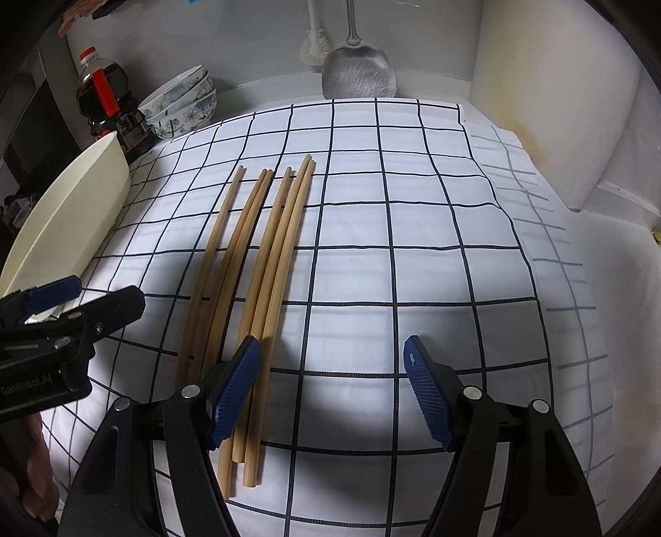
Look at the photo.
Which one is more in the foreground, point [336, 428] or point [321, 229]?
Point [336, 428]
Point [379, 404] and point [257, 282]: which is further from the camera?
Point [257, 282]
For point [500, 218] and point [502, 286], which is farther from the camera?
Point [500, 218]
How far away does point [146, 251] sit from the point where this was shot?
18.1 cm
